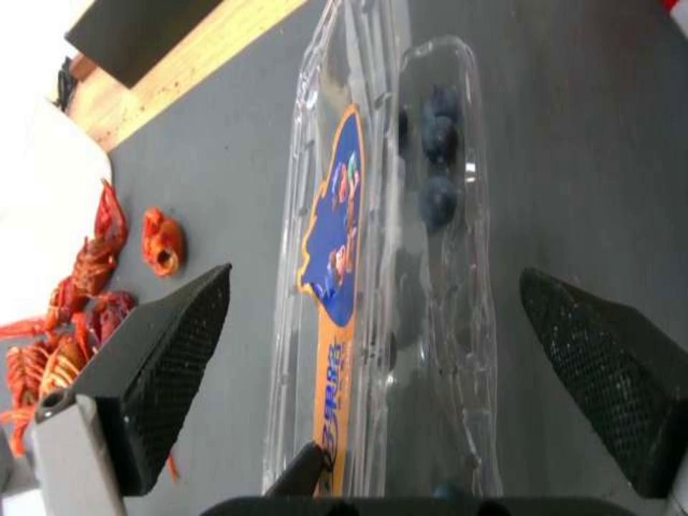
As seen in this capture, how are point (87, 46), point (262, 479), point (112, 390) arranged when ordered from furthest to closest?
1. point (87, 46)
2. point (262, 479)
3. point (112, 390)

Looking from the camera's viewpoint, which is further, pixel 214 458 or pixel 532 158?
pixel 214 458

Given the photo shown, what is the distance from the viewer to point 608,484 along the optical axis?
0.124m

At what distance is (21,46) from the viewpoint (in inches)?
24.71

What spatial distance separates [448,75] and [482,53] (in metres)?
0.020

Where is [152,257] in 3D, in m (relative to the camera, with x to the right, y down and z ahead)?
(-0.151, -0.002, 0.274)

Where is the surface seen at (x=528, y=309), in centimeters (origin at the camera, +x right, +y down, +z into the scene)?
(6.1, 1.2, 11.5)

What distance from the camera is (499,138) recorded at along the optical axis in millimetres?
181

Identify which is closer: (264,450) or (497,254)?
(497,254)

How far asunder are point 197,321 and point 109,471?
3.6 cm

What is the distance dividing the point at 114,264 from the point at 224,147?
0.154 m

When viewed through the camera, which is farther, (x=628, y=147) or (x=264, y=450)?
(x=264, y=450)

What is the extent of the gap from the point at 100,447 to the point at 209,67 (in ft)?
1.226

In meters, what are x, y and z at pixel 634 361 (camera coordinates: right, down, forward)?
(0.061, 0.016, 0.073)

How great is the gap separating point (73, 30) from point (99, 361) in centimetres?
49.0

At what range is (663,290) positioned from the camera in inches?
5.12

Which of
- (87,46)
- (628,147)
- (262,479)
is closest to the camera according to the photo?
(628,147)

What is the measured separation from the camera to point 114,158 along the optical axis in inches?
17.16

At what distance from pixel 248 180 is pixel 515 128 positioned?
0.643ft

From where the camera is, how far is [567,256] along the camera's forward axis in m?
0.150

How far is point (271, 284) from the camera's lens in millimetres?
237

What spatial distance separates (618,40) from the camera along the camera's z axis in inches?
6.44

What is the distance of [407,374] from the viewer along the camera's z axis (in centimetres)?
17.1
